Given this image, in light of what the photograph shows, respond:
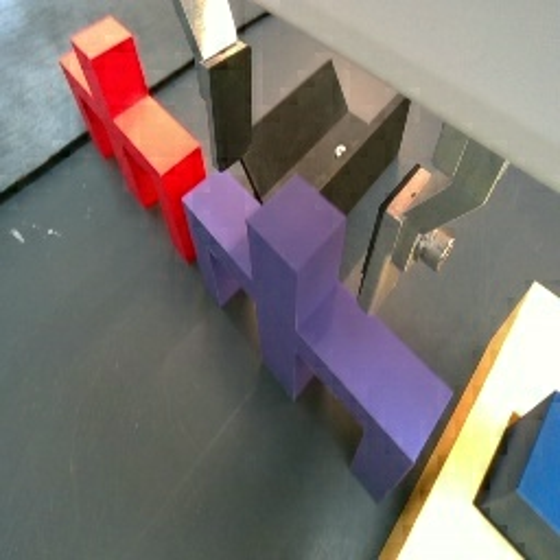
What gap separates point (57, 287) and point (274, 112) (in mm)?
199

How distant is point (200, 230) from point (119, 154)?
11.6 centimetres

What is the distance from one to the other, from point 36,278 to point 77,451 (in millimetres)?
118

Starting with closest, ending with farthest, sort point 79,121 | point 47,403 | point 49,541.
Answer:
point 49,541 < point 47,403 < point 79,121

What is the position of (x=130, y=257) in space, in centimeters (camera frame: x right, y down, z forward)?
(-11.3, -1.5, 26.9)

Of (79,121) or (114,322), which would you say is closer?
(114,322)

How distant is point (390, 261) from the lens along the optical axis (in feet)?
0.40

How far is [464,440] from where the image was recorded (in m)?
0.15

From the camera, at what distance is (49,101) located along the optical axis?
0.31 m

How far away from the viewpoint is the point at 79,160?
323mm

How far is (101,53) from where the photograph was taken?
214 millimetres

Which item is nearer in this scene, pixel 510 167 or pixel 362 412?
pixel 362 412

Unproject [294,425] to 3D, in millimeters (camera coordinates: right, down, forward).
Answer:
(13, 65, 206)

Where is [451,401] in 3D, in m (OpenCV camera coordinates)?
(0.109, 0.055, 0.208)

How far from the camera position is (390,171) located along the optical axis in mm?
298

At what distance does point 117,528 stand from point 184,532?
1.48 inches

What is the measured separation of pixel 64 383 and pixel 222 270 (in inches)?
4.66

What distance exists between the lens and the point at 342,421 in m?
0.21

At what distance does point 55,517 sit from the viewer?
189mm

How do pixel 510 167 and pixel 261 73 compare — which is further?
pixel 261 73

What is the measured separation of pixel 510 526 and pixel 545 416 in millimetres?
33

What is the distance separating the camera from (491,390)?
15.5 cm

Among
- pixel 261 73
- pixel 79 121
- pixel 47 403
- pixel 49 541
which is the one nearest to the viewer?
pixel 49 541
